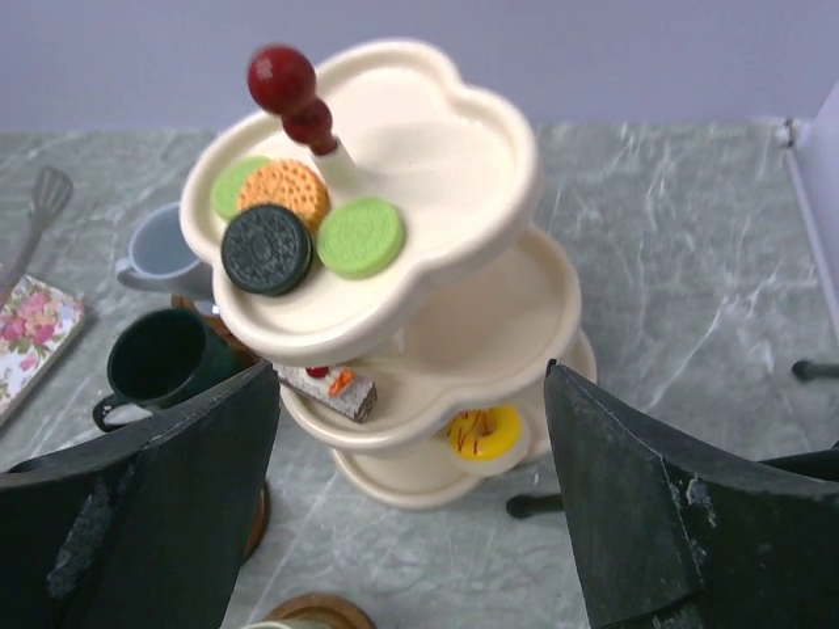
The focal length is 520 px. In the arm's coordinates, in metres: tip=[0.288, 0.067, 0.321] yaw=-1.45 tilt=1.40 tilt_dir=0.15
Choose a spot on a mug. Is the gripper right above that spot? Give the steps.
Mug: at (167, 359)
Spot straight below the gripper: (482, 527)
Gap right in the image ≈ -0.277 m
Gap up in the image ≈ 0.135 m
Image right, in the arm's axes = (cos(yaw), sin(yaw)) = (cos(-1.45), sin(-1.45)) = (0.121, -0.993)
Image up, in the arm's axes = (-sin(yaw), cos(yaw)) = (0.993, 0.121)
Move = gap right · image right + gap up · image up = -0.277 · (0.121, -0.993) + 0.135 · (0.993, 0.121) = (0.101, 0.291) m
New position = tip + move = (0.288, 0.067) + (0.101, 0.291) = (0.389, 0.358) m
Distance to move = √(0.101² + 0.291²) = 0.308 m
Lined up (within 0.02 m)? 0.308 ≥ 0.02, so no
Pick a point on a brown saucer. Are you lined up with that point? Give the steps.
Brown saucer: at (331, 609)
Spot straight below the gripper: (482, 527)
Gap right in the image ≈ -0.117 m
Gap up in the image ≈ -0.060 m
Image right, in the arm's axes = (cos(yaw), sin(yaw)) = (cos(-1.45), sin(-1.45)) = (0.121, -0.993)
Image up, in the arm's axes = (-sin(yaw), cos(yaw)) = (0.993, 0.121)
Move = gap right · image right + gap up · image up = -0.117 · (0.121, -0.993) + (-0.060) · (0.993, 0.121) = (-0.074, 0.109) m
New position = tip + move = (0.288, 0.067) + (-0.074, 0.109) = (0.214, 0.176) m
Distance to move = √((-0.074)² + 0.109²) = 0.132 m
Lined up (within 0.02 m)? 0.132 ≥ 0.02, so no
